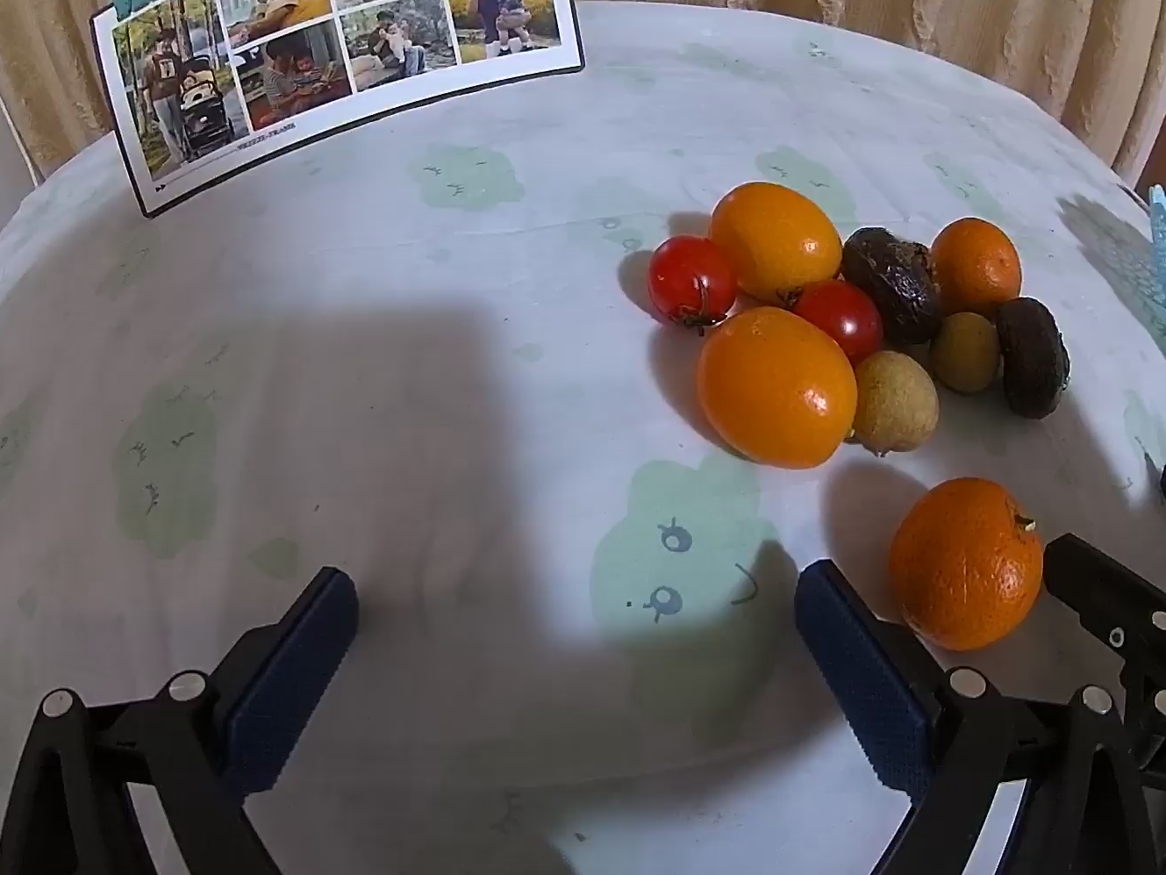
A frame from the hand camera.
Please say whether the red tomato @ 690,275 is too wide for gripper fingers that open to 3.6 cm. Write 1 for yes and 0 for no. -> 0
If the large orange @ 777,386 had to go to where the red tomato @ 690,275 is, what would the move be in the camera's left/right, up/down and forward/back directions? -> 1.2 cm to the left / 3.3 cm up / 3.4 cm forward
